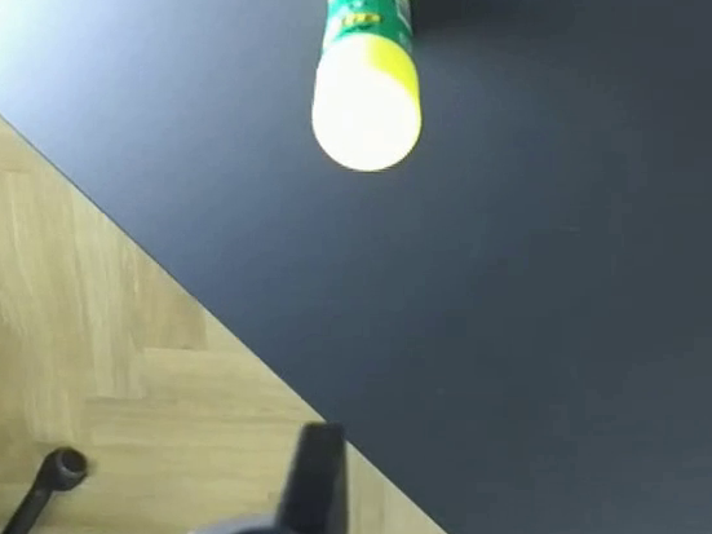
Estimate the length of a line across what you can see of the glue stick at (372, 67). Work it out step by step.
True span: about 2.8 cm
Edges: (318, 67), (415, 67)
Apparent span = 415 - 318 = 97 px
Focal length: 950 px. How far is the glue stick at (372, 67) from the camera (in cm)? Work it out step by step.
Depth = focal length * true span / apparent span = 950 * 2.8 / 97 = 27.4 cm
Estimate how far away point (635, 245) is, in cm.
43.0
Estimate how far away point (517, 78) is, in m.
0.381
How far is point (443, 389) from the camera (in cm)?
47.4
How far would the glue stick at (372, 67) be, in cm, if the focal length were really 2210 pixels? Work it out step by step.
Depth = focal length * true span / apparent span = 2210 * 2.8 / 97 = 63.8 cm
